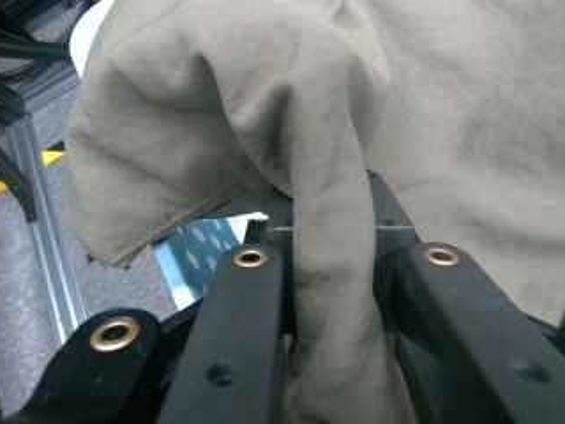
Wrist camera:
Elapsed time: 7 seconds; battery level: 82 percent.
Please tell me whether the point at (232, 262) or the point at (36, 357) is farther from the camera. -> The point at (36, 357)
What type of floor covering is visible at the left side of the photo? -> Grey carpet
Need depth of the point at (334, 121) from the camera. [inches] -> 3.3 inches
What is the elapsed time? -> The elapsed time is 7 seconds.
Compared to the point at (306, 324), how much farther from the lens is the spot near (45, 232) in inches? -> 36.9 inches
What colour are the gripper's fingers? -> Black
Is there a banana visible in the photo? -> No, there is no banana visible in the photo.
